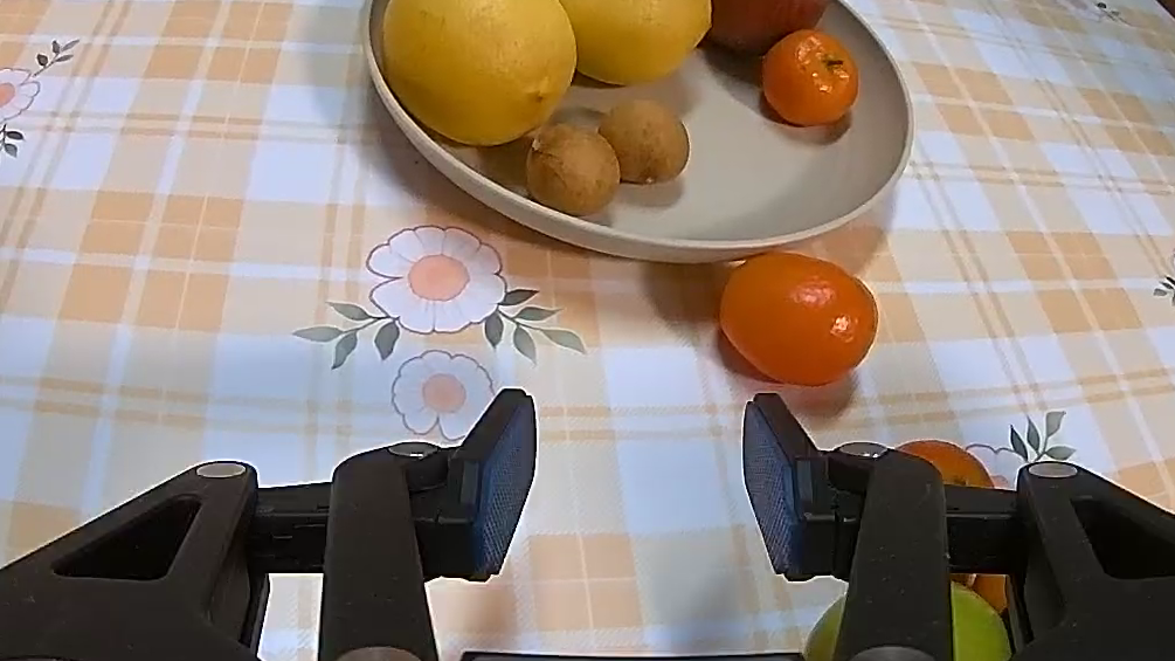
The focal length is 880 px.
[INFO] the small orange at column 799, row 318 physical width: 43 millimetres
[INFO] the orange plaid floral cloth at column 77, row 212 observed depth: 227 millimetres
